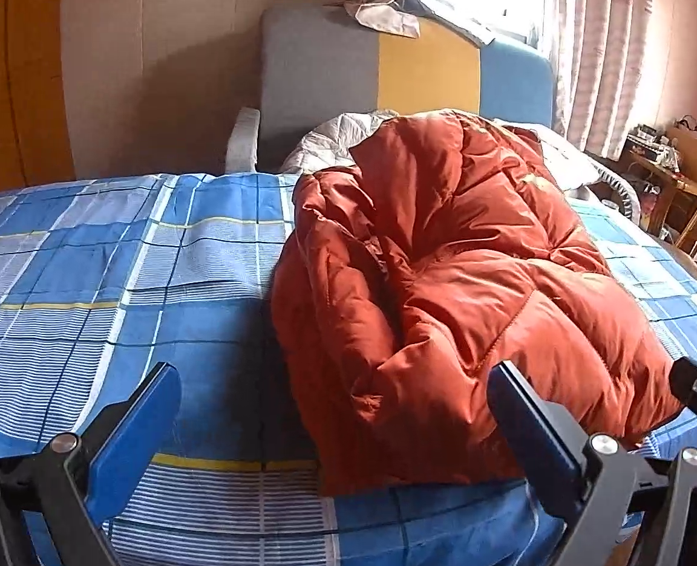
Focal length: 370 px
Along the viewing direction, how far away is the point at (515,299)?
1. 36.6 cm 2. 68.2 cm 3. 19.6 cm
3. 19.6 cm
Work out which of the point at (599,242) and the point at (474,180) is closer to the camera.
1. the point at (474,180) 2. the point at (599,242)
1. the point at (474,180)
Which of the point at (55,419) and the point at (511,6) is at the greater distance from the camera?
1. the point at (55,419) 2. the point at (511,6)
2. the point at (511,6)
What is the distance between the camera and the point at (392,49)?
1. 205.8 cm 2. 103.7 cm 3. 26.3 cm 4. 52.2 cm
2. 103.7 cm
